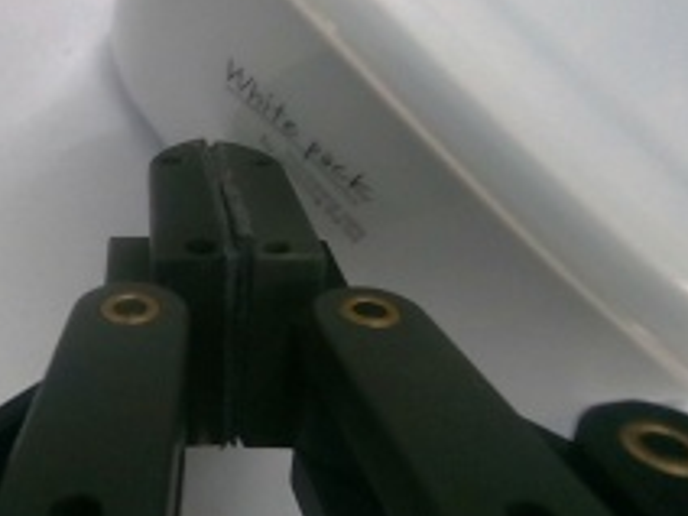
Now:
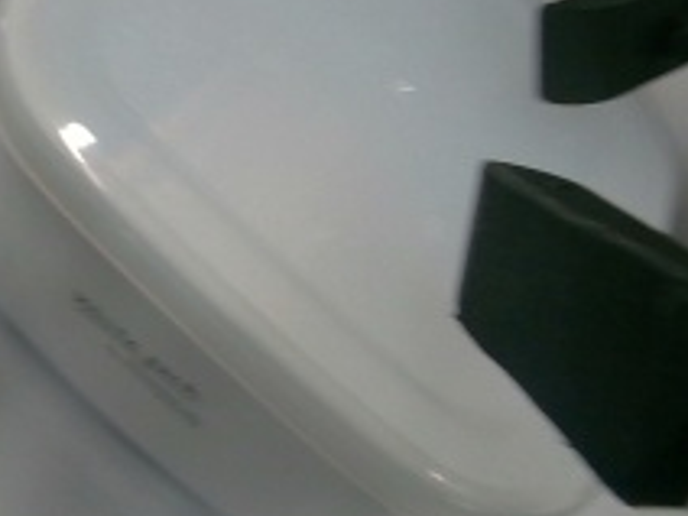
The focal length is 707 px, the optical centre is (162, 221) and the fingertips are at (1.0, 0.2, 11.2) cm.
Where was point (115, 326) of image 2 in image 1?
[272, 104]
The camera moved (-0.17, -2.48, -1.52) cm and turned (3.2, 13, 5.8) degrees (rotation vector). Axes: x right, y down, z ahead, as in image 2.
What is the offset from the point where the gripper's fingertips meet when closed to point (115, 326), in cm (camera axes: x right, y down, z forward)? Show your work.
In image 1: (272, 104)
Lens distortion: small
With the camera's turn undone = (272, 104) rotated by (-3.2, -13, -5.8) degrees = (100, 143)
Disparity in y = 143 - 326 = -183 px
Pixels from centre = 143 - 221 = -78 px
Depth = (focal length * move down - pixels from centre * move ahead) / disparity = (707 * (-2.48) - (-78) * (-1.52)) / (-183) = (-1753.36 - 118.56) / (-183) = -1871.92 / (-183) = 10.2 cm
Right of the camera = (x - centre x) * depth / focal length = (115 - 162) * 10.2 / 707 = -0.7 cm
Down from the camera = (y - centre y) * depth / focal length = (326 - 221) * 10.2 / 707 = 1.5 cm
From the fingertips = (right, down, depth) - fingertips = (-0.7, 1.5, 10.2) - (1.0, 0.2, 11.2) = (-1.7, 1.3, -1.0) cm
Between the fingers? yes
